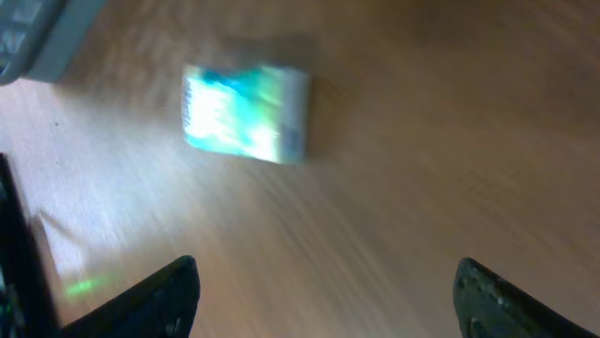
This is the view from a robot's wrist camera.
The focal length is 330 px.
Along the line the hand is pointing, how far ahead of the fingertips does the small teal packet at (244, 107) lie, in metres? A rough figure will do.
0.11 m.

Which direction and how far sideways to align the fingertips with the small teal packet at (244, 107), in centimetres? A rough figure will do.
Left 5 cm.

